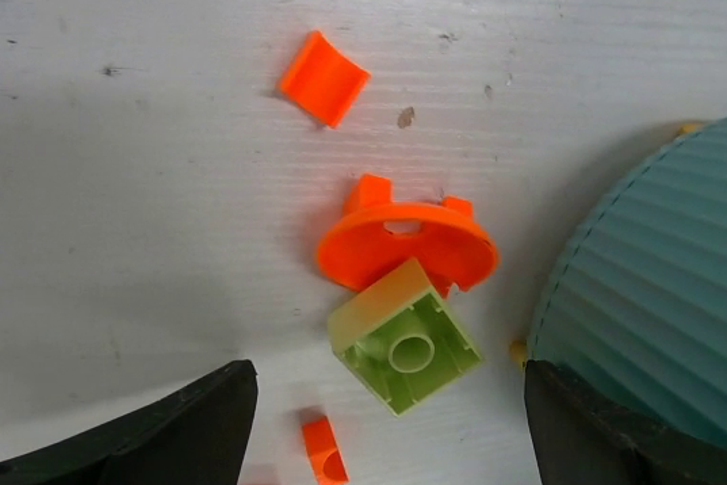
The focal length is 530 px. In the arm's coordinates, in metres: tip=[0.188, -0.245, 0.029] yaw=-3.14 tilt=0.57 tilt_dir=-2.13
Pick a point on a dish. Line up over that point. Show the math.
Dish: pixel (701, 267)
Where the gripper would land: (385, 371)
Gap right in the image ≈ 0.064 m
Gap up in the image ≈ 0.036 m
Image right, in the arm's axes = (cos(yaw), sin(yaw)) = (cos(-3.14), sin(-3.14)) = (-1.000, -0.002)
Image up, in the arm's axes = (-sin(yaw), cos(yaw)) = (0.002, -1.000)
Move = gap right × image right + gap up × image up = 0.064 × (-1.000, -0.002) + 0.036 × (0.002, -1.000) = (-0.064, -0.036) m
New position = tip + move = (0.188, -0.245) + (-0.064, -0.036) = (0.124, -0.281) m
Distance to move = √((-0.064)² + (-0.036)²) = 0.073 m
Lined up already (within 0.02 m)? 0.073 ≥ 0.02, so no
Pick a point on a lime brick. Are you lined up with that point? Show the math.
Lime brick: pixel (406, 338)
Where the gripper would land: (385, 371)
Gap right in the image ≈ 0.005 m
Gap up in the image ≈ 0.012 m
Image right, in the arm's axes = (cos(yaw), sin(yaw)) = (cos(-3.14), sin(-3.14)) = (-1.000, -0.002)
Image up, in the arm's axes = (-sin(yaw), cos(yaw)) = (0.002, -1.000)
Move = gap right × image right + gap up × image up = 0.005 × (-1.000, -0.002) + 0.012 × (0.002, -1.000) = (-0.005, -0.012) m
New position = tip + move = (0.188, -0.245) + (-0.005, -0.012) = (0.183, -0.257) m
Distance to move = √((-0.005)² + (-0.012)²) = 0.013 m
Lined up (within 0.02 m)? 0.013 < 0.02, so yes
